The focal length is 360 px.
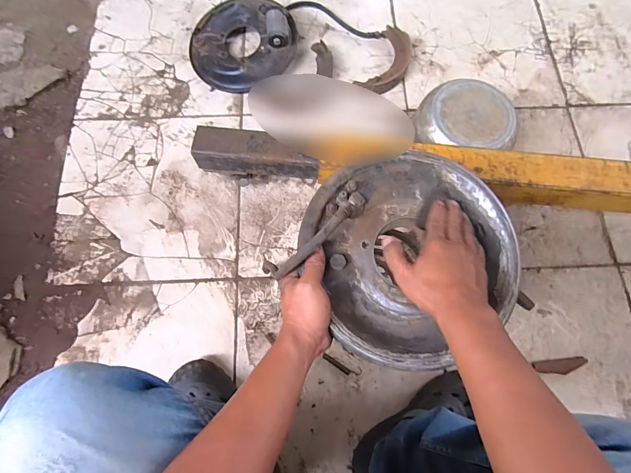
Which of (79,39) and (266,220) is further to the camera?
(79,39)

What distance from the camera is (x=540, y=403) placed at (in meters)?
0.284

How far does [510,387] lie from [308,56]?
2.815ft

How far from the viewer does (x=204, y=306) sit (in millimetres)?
732

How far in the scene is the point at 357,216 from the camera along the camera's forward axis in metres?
0.457

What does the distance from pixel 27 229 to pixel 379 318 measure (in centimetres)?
78.6

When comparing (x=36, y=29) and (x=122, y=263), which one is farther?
(x=36, y=29)

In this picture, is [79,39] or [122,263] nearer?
[122,263]

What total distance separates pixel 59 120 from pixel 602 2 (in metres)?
1.444

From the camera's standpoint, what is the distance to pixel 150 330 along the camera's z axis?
2.341 feet

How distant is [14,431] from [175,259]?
519mm

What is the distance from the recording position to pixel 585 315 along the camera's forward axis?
73.1 centimetres

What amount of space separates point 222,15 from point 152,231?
1.836 ft

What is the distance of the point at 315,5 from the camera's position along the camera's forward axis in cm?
97.6

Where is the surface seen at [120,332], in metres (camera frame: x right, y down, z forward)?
(-0.384, 0.189, 0.711)

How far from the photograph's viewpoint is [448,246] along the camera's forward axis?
0.395 metres

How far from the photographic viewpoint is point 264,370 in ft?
1.160

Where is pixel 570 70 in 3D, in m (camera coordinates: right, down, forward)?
(0.644, -0.420, 0.911)

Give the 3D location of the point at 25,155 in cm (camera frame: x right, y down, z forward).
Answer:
(-67.4, -18.8, 83.7)

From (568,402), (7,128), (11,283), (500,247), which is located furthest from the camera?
(7,128)

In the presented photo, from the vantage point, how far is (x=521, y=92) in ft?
2.932

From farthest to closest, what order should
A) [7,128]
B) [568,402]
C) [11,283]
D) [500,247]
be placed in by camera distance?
[7,128] → [11,283] → [568,402] → [500,247]

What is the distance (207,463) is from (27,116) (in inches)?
37.60
